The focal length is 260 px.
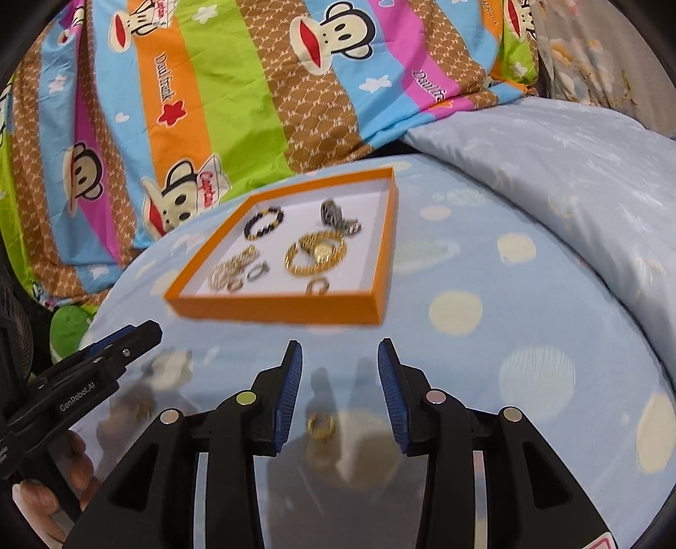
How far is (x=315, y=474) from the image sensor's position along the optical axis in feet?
0.35

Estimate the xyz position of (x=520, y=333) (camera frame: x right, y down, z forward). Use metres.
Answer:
(0.109, 0.030, 0.128)

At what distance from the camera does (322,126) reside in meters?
0.42

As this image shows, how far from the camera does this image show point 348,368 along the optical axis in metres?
0.15

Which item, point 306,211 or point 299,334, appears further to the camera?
point 306,211

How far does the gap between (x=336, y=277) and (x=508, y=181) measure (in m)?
0.20

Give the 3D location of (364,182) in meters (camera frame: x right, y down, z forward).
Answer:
(0.031, -0.126, 0.306)

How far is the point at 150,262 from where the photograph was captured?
1.249 ft

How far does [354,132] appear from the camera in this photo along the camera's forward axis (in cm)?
40.3

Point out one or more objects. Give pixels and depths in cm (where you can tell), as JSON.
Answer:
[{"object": "pale blue pillow", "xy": [571, 169]}, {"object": "black bead bracelet", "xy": [263, 223]}, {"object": "gold watch", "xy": [317, 252], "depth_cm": 23.0}, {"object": "orange tray", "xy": [275, 311], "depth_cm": 18.0}, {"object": "gold chain", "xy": [233, 267]}]

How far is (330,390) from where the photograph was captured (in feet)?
0.47

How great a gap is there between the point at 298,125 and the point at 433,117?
0.26m

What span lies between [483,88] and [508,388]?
67.9cm

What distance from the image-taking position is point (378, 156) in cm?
44.0

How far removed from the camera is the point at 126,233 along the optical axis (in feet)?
1.48

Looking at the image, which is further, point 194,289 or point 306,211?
point 306,211

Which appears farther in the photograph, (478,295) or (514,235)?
(514,235)

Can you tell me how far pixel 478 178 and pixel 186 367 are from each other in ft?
1.18
